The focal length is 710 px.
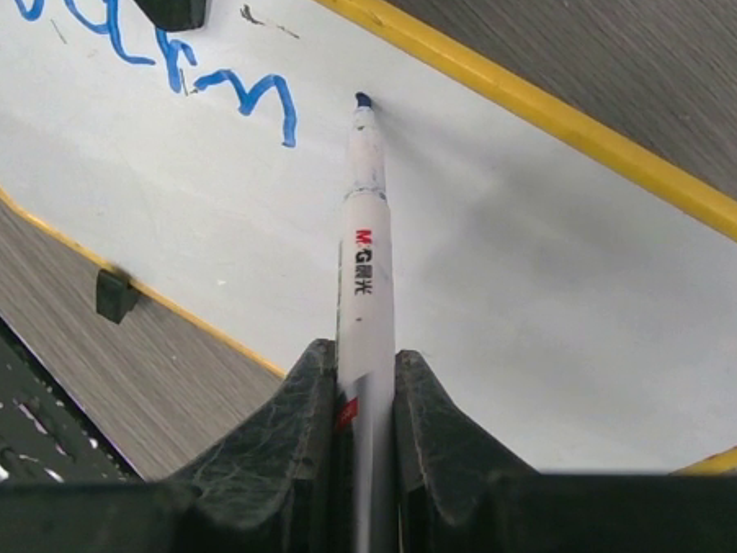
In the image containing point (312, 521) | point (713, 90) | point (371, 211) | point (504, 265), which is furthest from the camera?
point (713, 90)

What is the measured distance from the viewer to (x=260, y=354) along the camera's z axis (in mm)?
318

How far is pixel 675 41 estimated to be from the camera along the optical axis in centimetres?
30.7

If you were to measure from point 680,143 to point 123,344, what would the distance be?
284 mm

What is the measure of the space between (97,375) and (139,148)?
17.0 centimetres

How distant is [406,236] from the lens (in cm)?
20.3

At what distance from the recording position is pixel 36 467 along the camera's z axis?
1.231 ft

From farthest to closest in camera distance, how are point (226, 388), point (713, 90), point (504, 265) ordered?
point (226, 388) > point (713, 90) > point (504, 265)

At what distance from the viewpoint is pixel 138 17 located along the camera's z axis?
185 mm

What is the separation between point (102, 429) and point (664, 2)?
13.36 inches

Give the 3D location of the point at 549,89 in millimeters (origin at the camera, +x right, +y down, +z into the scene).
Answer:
(82, -84, 317)

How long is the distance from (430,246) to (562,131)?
63 mm

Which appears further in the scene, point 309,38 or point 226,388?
point 226,388

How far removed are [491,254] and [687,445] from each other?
3.41 inches

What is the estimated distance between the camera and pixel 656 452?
0.719 ft

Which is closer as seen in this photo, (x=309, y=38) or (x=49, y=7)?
(x=309, y=38)

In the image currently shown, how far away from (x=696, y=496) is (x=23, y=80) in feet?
0.84

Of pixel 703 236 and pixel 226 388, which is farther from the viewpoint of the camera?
pixel 226 388

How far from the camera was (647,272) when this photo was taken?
16.5 cm

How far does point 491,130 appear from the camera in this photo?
0.511ft

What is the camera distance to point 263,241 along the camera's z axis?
0.25 meters

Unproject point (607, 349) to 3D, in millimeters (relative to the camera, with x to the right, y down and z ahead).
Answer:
(66, 20, 195)

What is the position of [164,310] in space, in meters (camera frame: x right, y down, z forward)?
(-0.102, 0.017, 0.357)
